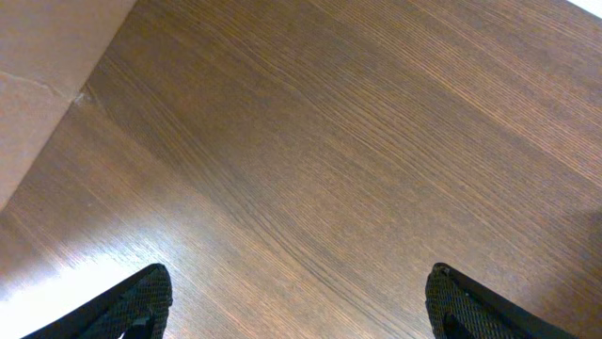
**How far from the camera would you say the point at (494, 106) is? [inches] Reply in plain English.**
The camera sees the point at (494, 106) at a depth of 13 in.

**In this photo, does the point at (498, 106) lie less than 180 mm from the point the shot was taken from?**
No

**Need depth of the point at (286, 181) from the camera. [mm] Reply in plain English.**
Seen from the camera, the point at (286, 181) lies at a depth of 378 mm.

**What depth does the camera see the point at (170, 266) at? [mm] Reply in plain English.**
The estimated depth of the point at (170, 266) from the camera is 402 mm.

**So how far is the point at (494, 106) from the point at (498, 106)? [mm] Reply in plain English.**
In the real scene, the point at (494, 106) and the point at (498, 106) are separated by 4 mm, point to point.

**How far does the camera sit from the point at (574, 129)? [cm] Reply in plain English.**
The distance from the camera to the point at (574, 129) is 33 cm.

